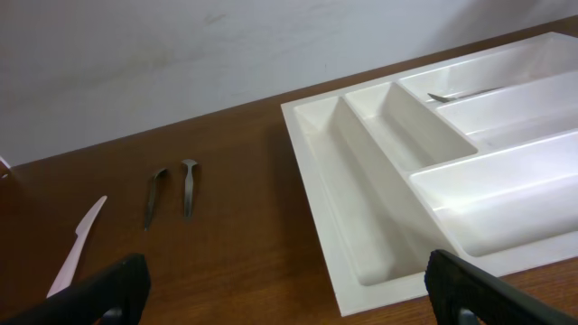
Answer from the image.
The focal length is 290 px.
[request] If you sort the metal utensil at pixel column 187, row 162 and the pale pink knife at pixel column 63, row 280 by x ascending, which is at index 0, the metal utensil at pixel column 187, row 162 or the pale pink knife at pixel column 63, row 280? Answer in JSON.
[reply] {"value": "the pale pink knife"}
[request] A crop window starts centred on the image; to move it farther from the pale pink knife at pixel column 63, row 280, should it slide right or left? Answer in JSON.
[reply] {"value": "right"}
